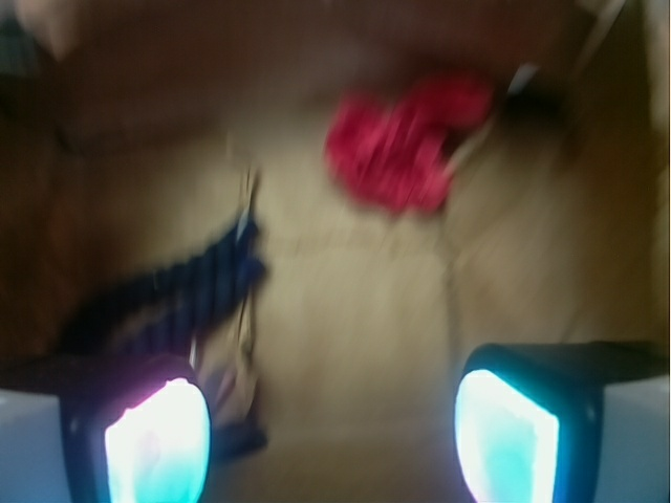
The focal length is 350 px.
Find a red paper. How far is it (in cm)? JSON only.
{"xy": [404, 151], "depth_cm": 15.7}
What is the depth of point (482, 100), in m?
0.147
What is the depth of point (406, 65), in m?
0.165
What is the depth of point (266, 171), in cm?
18.2
